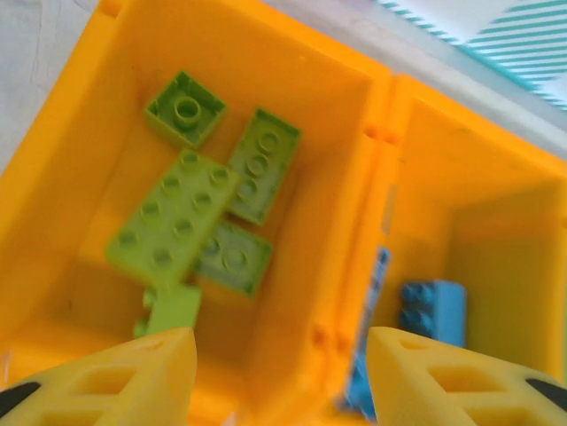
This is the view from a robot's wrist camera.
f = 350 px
Switching this landscape shot to portrait by rotating it 90 degrees to the right, is the lime green brick @ x=156, y=248 above or below the light-blue lego @ x=434, y=310?
above

If the robot collected items in top-down order as shown in the photo, which of the light-blue lego @ x=434, y=310 or the lime green lego @ x=186, y=111 would be collected earlier?
the lime green lego

For someone standing across from the camera and looking straight back at it, is the light-blue lego @ x=434, y=310 to the left or right of the lime green brick @ x=156, y=248?
left

